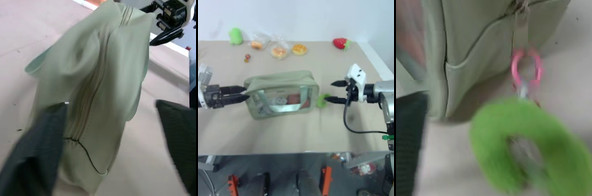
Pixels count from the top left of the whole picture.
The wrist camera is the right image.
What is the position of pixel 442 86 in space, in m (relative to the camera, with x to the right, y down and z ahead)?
(-0.026, -0.006, 0.153)

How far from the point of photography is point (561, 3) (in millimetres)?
166

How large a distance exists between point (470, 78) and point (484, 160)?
43 millimetres

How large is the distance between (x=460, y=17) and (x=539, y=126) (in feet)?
0.207

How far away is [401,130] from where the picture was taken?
77 millimetres

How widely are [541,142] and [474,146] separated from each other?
3.5cm

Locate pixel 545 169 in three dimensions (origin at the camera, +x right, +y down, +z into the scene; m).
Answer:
(0.024, 0.034, 0.147)

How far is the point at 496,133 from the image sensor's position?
15.2cm

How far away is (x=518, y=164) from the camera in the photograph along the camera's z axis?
0.159 metres

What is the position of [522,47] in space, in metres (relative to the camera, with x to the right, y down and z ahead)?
(0.017, -0.030, 0.180)

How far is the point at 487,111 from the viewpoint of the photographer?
156 mm

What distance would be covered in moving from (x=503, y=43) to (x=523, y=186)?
0.079 metres

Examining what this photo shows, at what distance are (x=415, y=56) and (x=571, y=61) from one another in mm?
113

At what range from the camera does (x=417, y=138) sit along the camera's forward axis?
9.0cm

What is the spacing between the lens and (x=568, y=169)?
0.470ft

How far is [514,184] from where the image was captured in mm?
161

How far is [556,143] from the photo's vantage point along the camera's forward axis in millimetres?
144
